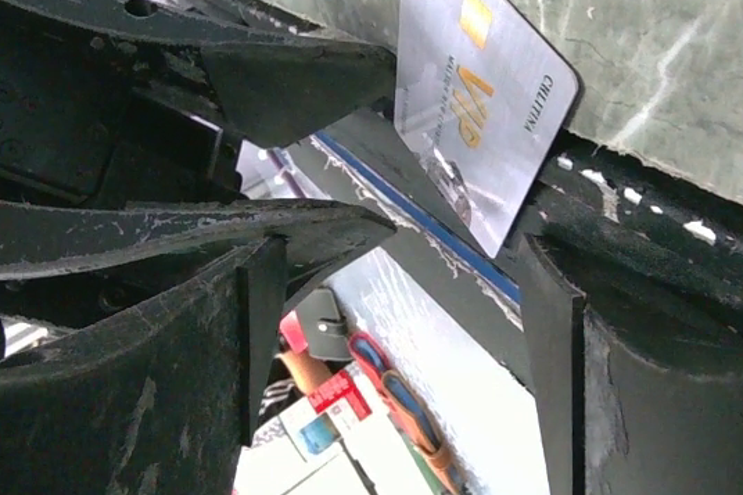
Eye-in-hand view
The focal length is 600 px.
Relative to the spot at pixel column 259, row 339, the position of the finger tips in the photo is higher.
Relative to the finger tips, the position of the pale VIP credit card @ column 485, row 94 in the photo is higher.
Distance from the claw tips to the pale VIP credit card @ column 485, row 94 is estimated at 4.4 centimetres.
